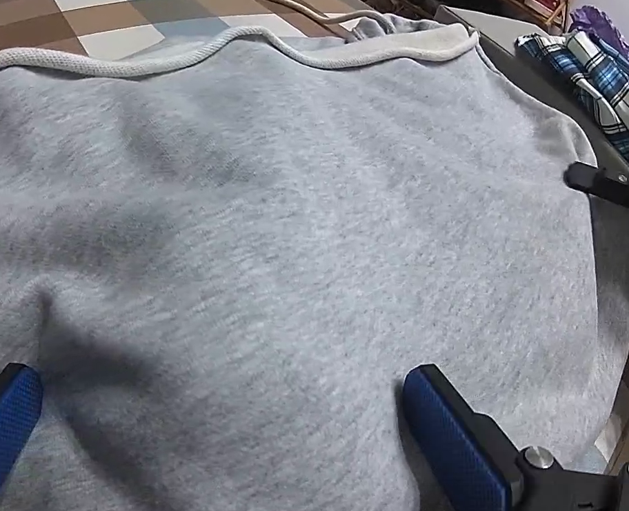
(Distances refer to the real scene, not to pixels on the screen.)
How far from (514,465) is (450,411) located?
24 millimetres

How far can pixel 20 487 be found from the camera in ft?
0.24

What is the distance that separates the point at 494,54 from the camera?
36.4 cm

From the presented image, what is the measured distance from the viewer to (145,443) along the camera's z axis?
8.1cm

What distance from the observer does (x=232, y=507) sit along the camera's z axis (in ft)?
0.26

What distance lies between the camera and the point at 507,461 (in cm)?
7.6

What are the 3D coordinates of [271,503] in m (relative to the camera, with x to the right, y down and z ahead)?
(-0.007, 0.052, 0.080)

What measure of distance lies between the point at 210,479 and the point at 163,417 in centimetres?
1.7

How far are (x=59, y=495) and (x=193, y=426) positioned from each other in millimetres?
40

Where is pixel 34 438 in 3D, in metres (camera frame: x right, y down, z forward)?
(-0.068, 0.047, 0.083)

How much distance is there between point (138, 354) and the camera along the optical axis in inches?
3.32

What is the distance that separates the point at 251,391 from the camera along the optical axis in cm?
8.6

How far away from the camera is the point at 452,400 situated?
0.10m

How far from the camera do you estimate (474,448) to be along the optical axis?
0.08 m

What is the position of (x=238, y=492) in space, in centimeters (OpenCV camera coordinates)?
(-1.4, 5.0, 7.9)
